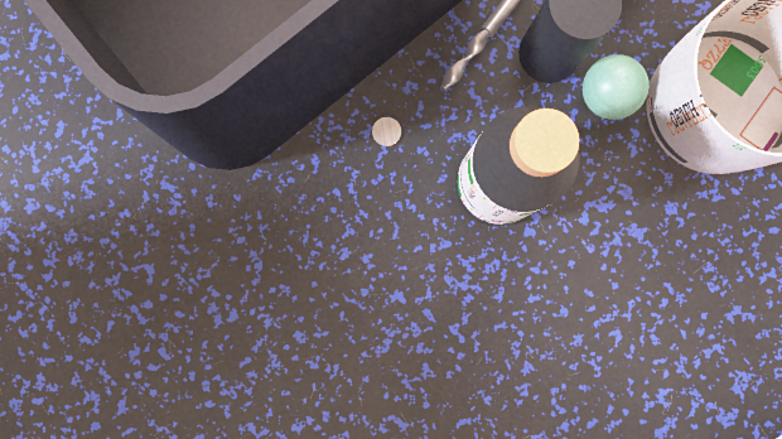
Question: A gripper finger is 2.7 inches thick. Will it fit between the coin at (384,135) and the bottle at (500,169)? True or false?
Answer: False.

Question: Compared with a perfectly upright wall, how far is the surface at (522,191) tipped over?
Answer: 27 degrees.

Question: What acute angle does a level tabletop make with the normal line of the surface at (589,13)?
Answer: 90 degrees.

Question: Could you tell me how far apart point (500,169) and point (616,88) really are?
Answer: 5.0 inches.

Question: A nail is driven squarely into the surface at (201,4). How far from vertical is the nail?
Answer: 0 degrees.

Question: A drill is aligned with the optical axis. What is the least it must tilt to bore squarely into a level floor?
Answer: 6 degrees.

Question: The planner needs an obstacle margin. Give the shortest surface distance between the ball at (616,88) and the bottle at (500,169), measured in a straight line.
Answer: 1.8 inches.

